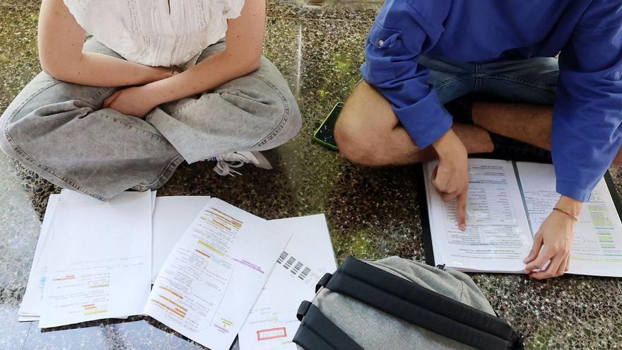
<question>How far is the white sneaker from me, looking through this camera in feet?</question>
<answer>5.0 ft.</answer>
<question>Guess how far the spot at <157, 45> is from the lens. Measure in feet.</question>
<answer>4.6 ft.</answer>
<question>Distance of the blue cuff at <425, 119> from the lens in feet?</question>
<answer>4.4 ft.</answer>
